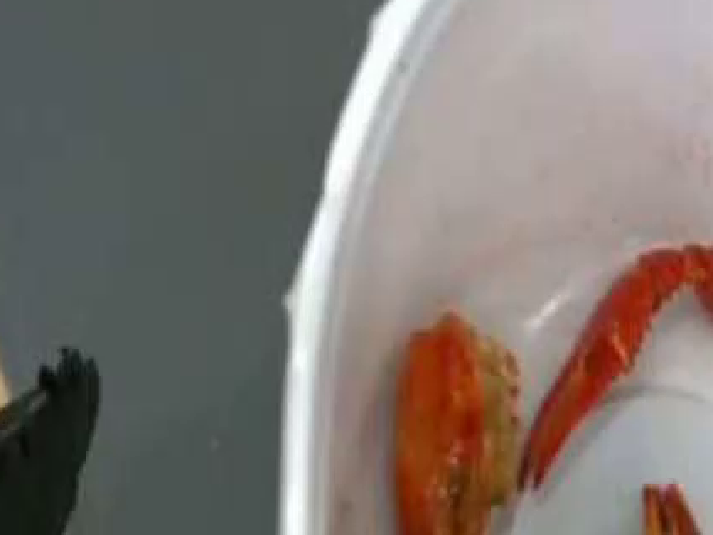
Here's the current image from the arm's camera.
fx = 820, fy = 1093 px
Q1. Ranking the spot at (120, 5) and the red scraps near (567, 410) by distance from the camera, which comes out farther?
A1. the spot at (120, 5)

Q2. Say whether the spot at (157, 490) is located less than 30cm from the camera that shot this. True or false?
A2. true

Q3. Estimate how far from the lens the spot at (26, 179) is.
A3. approx. 22.0cm

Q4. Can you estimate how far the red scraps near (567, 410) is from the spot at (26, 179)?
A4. approx. 14.9cm

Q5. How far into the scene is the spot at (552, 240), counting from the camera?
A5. approx. 22.6cm

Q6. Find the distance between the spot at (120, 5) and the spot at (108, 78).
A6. approx. 2.0cm

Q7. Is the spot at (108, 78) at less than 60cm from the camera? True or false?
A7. true

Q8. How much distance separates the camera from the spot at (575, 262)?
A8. approx. 23.2cm

